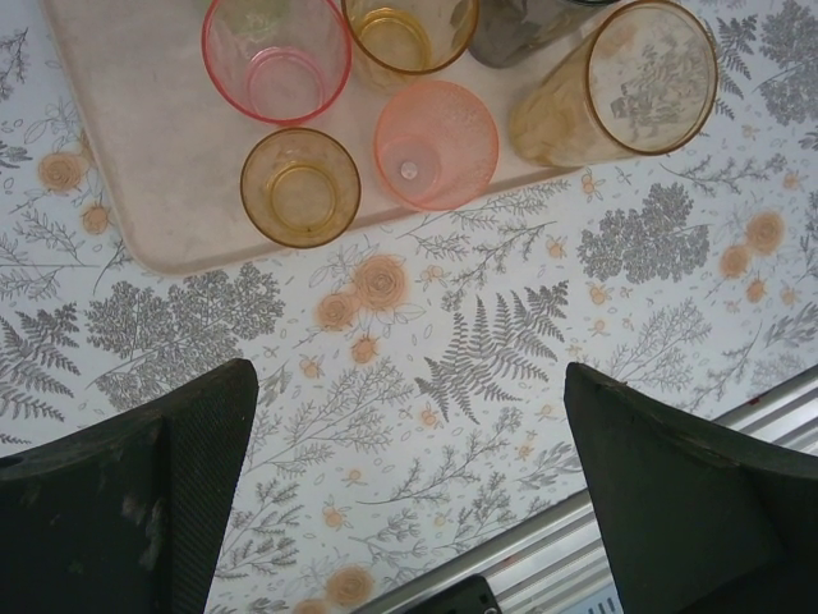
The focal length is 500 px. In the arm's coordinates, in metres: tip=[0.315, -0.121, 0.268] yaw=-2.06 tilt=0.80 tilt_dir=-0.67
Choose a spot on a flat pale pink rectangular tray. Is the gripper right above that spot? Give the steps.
Flat pale pink rectangular tray: at (141, 193)
Where the gripper would land: (353, 303)
Error right in the image: about -0.155 m
Error up in the image: about 0.084 m
Image right, in the arm's axes = (cos(yaw), sin(yaw)) = (cos(-2.06), sin(-2.06)) = (-0.470, -0.883)
Image up, in the arm's axes = (-sin(yaw), cos(yaw)) = (0.883, -0.470)
Move = error right * image right + error up * image up = -0.155 * (-0.470, -0.883) + 0.084 * (0.883, -0.470) = (0.147, 0.097) m
Goal = tip + move = (0.315, -0.121) + (0.147, 0.097) = (0.462, -0.024) m
Distance to move = sqrt(0.147^2 + 0.097^2) = 0.176 m
Lined up (within 0.02 m)? 0.176 >= 0.02, so no
